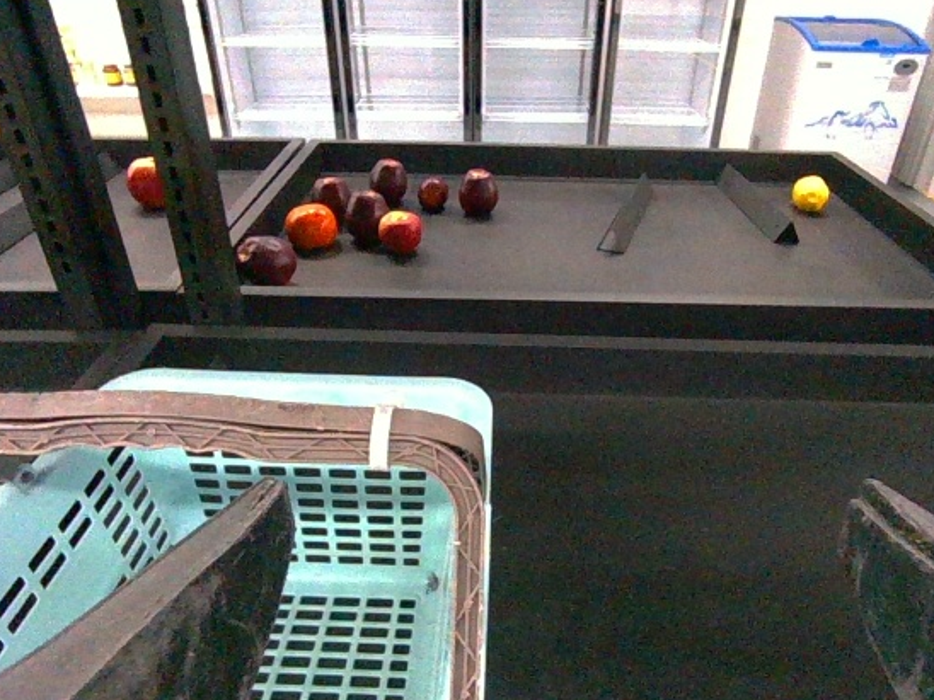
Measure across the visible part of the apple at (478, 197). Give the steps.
Actual size ≈ 8.9 cm
Opposite edges: (478, 169), (478, 217)
Size in the image = 217 - 169 = 48 px
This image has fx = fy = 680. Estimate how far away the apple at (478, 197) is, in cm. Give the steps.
Distance from the camera = focal length × actual size / size in the image = 680 × 8.9 / 48 = 126.1 cm
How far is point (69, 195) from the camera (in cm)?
74.2
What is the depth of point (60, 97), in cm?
70.6
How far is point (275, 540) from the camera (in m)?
0.094
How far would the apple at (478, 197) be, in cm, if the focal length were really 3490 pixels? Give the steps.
Distance from the camera = focal length × actual size / size in the image = 3490 × 8.9 / 48 = 647.1 cm
